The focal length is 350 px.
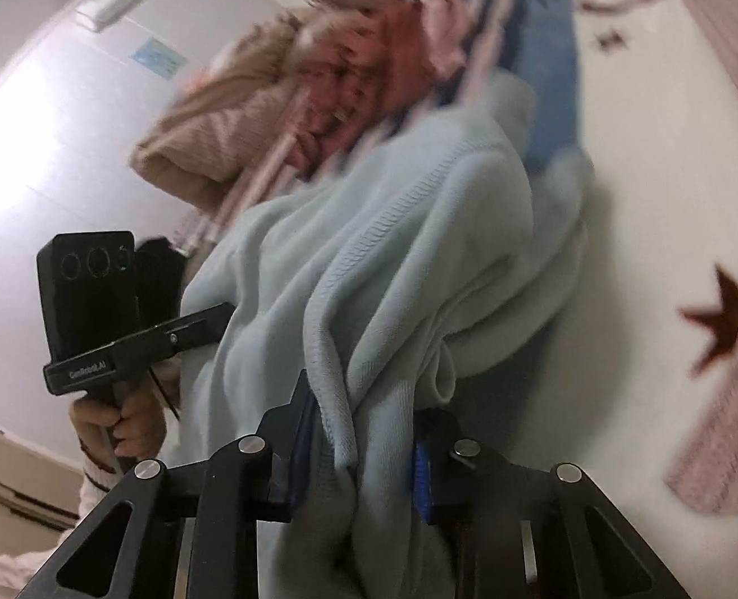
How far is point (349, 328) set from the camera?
0.299ft

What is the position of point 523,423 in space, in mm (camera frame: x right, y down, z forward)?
(68, 55, 135)

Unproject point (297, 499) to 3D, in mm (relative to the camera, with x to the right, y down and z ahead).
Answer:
(-15, 43, 65)

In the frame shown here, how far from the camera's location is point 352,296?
0.299 feet

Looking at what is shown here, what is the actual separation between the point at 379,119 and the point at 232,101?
61.8 cm

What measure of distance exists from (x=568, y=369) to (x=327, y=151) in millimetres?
410

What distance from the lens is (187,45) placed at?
202.9cm

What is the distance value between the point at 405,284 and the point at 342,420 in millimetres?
37

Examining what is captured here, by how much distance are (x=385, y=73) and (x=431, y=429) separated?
394 mm

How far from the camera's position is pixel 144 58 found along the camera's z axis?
1812 millimetres

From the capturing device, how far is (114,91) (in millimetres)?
1718

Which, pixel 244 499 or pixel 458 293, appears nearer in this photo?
pixel 244 499

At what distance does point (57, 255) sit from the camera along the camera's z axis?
0.516 feet

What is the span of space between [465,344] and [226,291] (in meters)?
0.12

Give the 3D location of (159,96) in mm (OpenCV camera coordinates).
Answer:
(-1605, -1570, 1964)

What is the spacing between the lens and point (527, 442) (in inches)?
5.09

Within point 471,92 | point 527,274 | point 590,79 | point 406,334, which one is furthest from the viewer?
point 471,92

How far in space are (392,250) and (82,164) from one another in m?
2.69

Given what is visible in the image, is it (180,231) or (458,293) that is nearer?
(458,293)

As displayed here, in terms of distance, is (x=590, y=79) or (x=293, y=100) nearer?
(x=590, y=79)

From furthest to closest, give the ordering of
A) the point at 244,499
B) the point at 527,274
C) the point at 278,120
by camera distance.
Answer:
1. the point at 278,120
2. the point at 527,274
3. the point at 244,499

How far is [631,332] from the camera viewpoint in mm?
115

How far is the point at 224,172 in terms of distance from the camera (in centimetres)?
74.3
